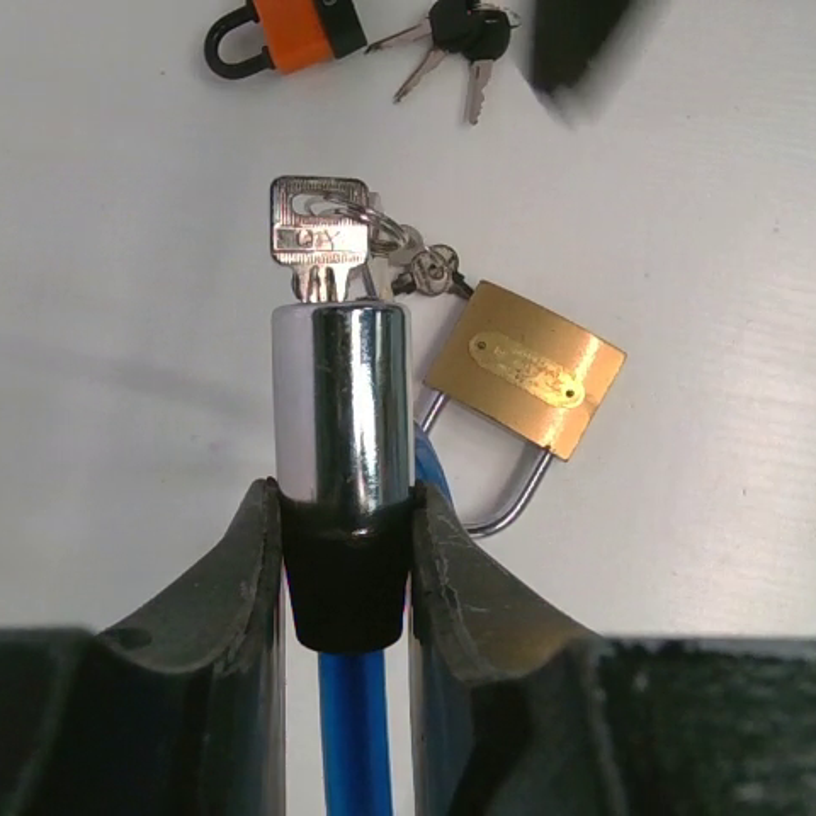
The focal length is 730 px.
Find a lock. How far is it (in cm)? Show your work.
Position in the image: (526, 366)
Opposite edges: (427, 376), (570, 455)
Apparent size = sqrt((570 - 427)**2 + (455 - 376)**2) = 163 px
True size ~ 6.5 cm
Depth = focal length * true size / apparent size = 730 * 6.5 / 163 = 29.1 cm
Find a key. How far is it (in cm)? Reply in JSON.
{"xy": [487, 50], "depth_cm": 32.3}
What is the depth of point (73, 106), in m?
0.353
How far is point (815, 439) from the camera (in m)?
0.289
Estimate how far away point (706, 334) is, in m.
0.300
